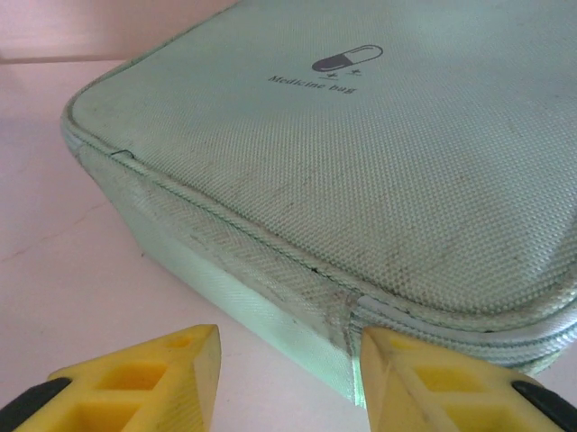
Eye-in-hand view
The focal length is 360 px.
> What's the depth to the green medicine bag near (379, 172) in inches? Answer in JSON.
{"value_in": 4.7}
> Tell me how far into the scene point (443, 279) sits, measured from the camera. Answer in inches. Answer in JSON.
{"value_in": 3.4}
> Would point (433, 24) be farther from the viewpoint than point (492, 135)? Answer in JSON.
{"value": true}
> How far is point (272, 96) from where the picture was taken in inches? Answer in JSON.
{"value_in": 6.4}
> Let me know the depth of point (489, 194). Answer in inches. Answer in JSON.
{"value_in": 4.0}
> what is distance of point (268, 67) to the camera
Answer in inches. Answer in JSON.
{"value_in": 7.6}
